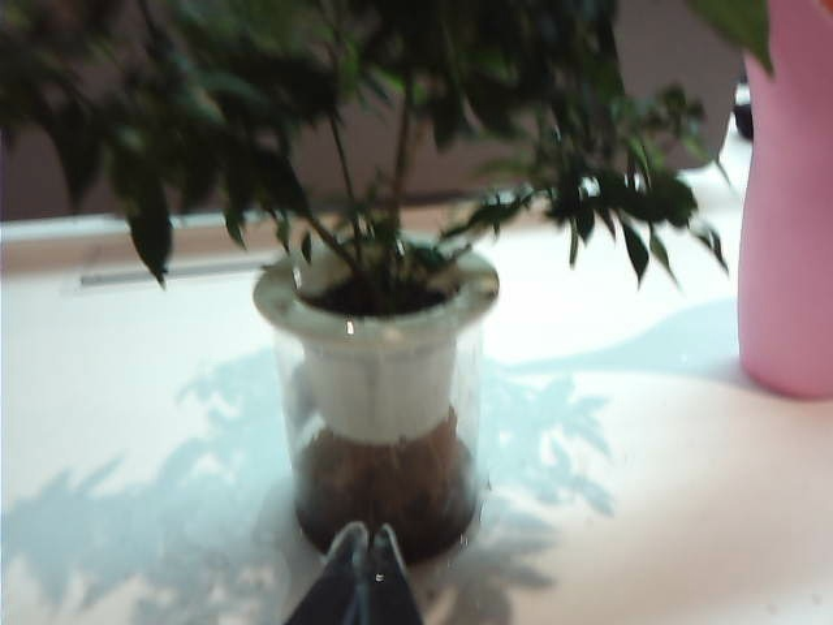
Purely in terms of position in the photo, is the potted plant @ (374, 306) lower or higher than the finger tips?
higher
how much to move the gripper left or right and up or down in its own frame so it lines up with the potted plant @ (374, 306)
left: 17 millimetres, down: 49 millimetres
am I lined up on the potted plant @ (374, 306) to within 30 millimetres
no
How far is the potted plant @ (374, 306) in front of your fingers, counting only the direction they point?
173 millimetres
